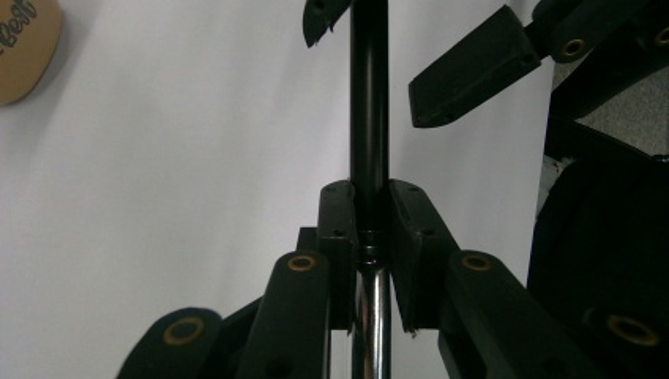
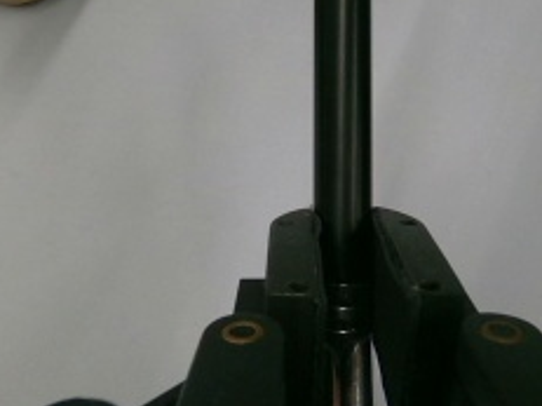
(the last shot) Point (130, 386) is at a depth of 184 millimetres.
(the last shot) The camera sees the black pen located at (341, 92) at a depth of 87 millimetres.
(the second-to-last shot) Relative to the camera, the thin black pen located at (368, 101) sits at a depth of 86 millimetres.
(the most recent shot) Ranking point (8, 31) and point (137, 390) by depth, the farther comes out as point (8, 31).
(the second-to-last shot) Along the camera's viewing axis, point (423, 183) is 210 millimetres out.
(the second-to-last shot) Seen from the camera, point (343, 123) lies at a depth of 212 millimetres.
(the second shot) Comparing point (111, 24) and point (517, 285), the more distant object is point (111, 24).
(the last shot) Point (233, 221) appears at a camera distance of 199 millimetres.
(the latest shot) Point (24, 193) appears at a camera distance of 205 millimetres.
